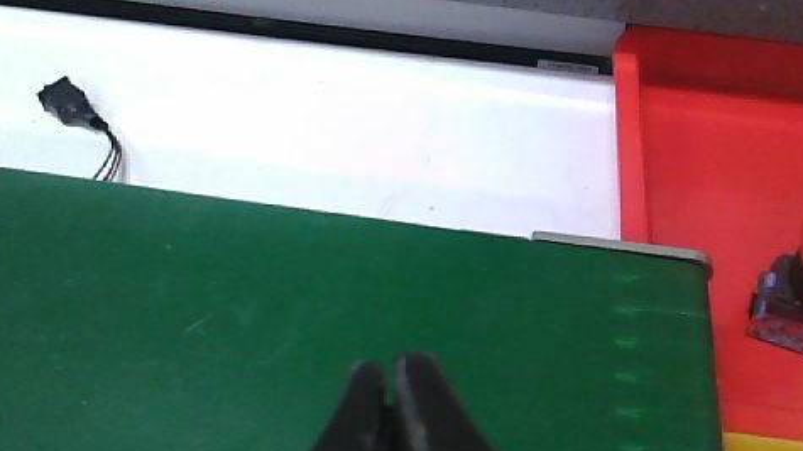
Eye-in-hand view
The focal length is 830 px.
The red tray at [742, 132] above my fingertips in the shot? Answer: Yes.
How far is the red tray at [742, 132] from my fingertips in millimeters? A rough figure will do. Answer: Looks like 428 mm.
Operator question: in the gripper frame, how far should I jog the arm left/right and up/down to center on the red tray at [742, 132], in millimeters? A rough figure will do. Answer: It's 207 mm right and 64 mm down.
